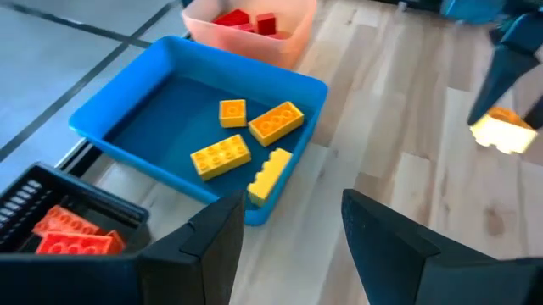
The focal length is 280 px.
Q: Distance the end effector must still advance to draw level with the pale orange bin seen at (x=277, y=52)?
[A] 20.6 cm
[B] 50.9 cm
[C] 13.1 cm
[D] 32.3 cm
A: [D]
Q: Gripper needs to face the pale orange bin. What's the shift across and up/down?
[A] 0.5 cm to the left / 6.0 cm up
[B] 0.5 cm to the left / 6.0 cm down
A: [A]
Q: How much lateral travel brings the tool tip in line with the orange block seen at (x=72, y=244)?
[A] 19.9 cm to the left
[B] 19.9 cm to the right
A: [A]
